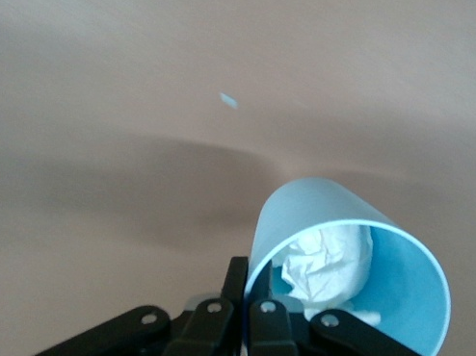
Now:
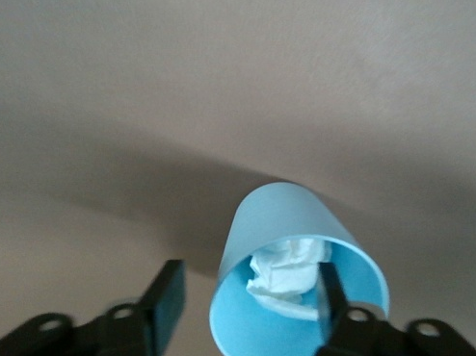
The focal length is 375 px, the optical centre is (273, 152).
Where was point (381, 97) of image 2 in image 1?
out of view
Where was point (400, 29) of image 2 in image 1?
out of view
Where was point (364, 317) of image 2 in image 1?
on the gripper
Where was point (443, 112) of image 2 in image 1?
out of view
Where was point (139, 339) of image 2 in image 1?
on the gripper
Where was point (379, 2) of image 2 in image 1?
out of view
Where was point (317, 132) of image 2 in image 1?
out of view
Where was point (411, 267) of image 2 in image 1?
out of view
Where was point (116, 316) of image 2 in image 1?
on the gripper
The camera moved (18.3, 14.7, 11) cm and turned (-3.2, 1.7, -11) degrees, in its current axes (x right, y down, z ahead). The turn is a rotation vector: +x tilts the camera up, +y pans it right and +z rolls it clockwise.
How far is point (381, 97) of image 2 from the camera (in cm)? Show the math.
Match in image 1: out of view, so can't triangulate
Estimated depth ≈ 21.3 cm
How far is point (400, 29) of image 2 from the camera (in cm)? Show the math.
Match in image 1: out of view, so can't triangulate
Estimated depth ≈ 20.3 cm
